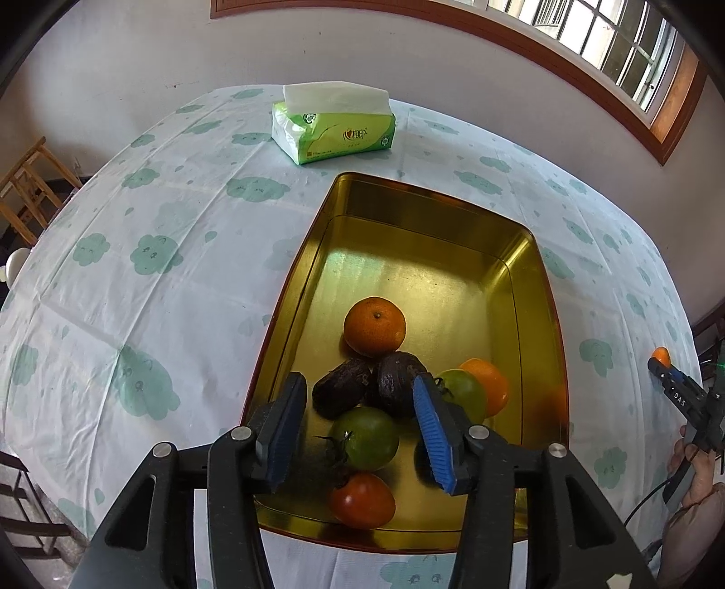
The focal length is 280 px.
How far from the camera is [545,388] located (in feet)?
0.504

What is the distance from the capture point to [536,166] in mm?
427

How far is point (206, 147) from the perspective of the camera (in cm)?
29.2

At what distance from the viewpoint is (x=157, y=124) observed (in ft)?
1.103

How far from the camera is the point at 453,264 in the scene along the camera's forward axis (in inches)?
9.25

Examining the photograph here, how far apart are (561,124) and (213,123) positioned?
879 mm

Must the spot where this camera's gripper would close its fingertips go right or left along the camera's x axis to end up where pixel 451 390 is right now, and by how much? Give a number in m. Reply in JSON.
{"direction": "right", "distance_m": 0.046}

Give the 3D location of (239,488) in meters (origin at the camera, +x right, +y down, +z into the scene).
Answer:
(-0.030, 0.044, 0.054)

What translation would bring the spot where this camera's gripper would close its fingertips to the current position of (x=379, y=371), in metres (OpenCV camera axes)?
(0.011, 0.000, 0.017)

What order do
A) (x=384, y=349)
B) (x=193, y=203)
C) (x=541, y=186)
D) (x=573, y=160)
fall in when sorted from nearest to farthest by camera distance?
(x=384, y=349) → (x=193, y=203) → (x=541, y=186) → (x=573, y=160)

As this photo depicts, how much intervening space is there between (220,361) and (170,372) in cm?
3.9

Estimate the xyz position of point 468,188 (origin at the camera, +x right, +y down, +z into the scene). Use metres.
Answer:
(0.137, -0.152, 0.313)

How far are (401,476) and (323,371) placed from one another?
3.23 inches

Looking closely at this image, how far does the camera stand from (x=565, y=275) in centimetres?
26.4

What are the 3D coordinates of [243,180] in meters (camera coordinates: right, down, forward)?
(-0.126, -0.137, 0.258)

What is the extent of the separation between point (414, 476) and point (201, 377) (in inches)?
5.78

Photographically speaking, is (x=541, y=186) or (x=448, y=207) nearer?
(x=448, y=207)

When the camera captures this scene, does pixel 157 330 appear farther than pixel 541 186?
No

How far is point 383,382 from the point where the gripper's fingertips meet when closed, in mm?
18

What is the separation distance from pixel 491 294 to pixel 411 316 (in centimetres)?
8.3

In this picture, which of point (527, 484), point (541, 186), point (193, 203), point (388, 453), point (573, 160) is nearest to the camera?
point (527, 484)

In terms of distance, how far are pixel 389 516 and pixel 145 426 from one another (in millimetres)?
159

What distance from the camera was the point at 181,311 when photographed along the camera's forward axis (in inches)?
6.90

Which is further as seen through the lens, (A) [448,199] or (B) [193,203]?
(B) [193,203]

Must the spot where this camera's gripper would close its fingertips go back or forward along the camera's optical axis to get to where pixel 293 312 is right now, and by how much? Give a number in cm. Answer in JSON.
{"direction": "forward", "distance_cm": 3.9}

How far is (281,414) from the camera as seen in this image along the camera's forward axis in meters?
0.086

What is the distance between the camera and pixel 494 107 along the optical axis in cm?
56.0
